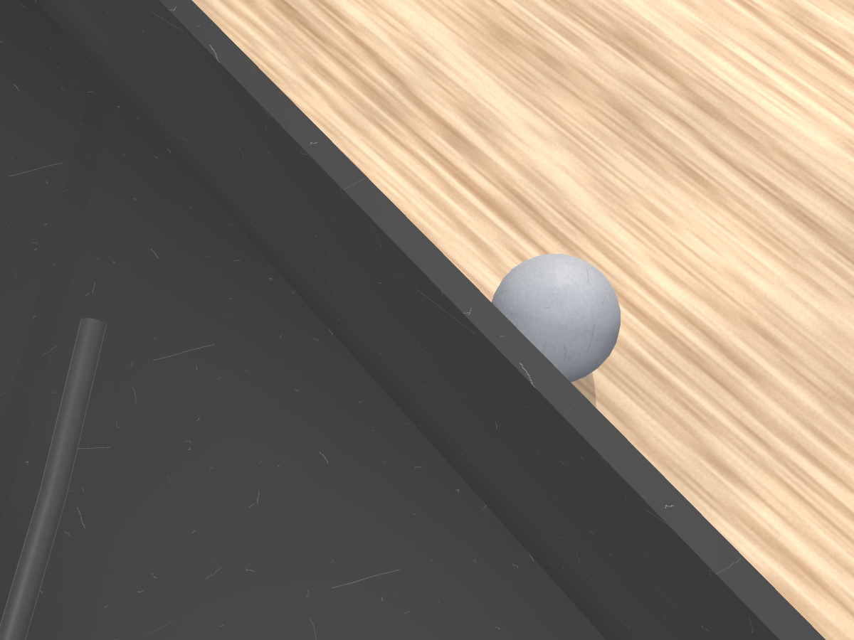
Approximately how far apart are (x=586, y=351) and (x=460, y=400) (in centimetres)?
6.3

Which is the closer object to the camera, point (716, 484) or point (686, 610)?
point (686, 610)

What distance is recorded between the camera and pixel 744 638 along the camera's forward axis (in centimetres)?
15.0

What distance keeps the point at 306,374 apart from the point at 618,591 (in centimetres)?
11.6

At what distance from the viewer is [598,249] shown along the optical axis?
0.975ft

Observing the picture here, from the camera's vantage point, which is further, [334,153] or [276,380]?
[276,380]

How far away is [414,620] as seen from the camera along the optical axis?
0.837 ft

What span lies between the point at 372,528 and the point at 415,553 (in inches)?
0.51

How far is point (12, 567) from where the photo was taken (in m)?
0.269

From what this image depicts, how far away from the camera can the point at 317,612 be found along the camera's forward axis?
258 mm

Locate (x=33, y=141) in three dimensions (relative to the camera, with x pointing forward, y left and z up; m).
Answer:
(0.326, 0.125, 0.056)

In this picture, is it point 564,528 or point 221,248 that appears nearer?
point 564,528

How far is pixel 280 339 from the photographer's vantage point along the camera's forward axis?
29.0cm

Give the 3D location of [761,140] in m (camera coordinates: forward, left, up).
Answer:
(0.308, -0.100, 0.054)

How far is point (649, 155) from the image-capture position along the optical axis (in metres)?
0.309

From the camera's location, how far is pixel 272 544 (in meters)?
0.266

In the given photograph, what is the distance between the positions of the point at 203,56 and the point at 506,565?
14.3 centimetres
